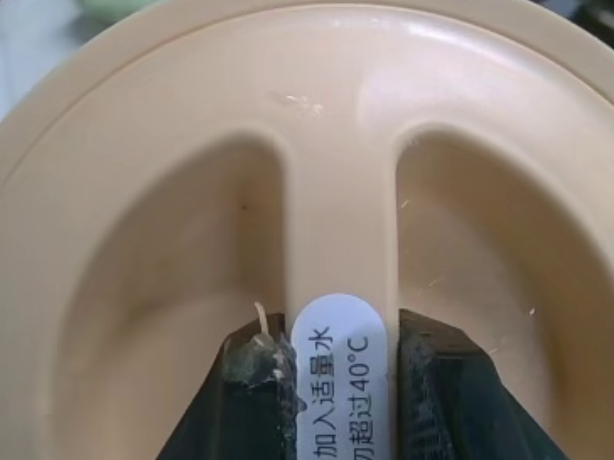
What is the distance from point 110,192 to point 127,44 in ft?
0.083

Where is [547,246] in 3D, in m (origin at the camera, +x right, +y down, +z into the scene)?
(0.038, 0.003, 0.108)

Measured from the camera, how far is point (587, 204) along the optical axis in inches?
4.06

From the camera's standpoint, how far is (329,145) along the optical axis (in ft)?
0.328

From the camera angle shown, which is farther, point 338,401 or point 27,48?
point 27,48

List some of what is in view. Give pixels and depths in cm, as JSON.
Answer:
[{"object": "round cream lid", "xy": [73, 299], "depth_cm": 9.6}]

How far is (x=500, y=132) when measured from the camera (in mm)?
105

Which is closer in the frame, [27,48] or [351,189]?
[351,189]

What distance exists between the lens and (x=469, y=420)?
0.235ft

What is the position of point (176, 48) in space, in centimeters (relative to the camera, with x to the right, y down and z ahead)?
(-2.1, -2.9, 10.6)

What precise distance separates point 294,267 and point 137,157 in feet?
0.096

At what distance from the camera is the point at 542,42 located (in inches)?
4.35

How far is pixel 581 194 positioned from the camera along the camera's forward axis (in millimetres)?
104

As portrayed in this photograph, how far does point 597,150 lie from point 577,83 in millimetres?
12

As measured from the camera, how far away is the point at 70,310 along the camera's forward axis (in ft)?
0.314

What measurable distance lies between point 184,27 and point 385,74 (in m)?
0.033

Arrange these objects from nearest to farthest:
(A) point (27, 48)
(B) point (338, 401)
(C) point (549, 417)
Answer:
1. (B) point (338, 401)
2. (C) point (549, 417)
3. (A) point (27, 48)

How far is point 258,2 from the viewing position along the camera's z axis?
109 mm
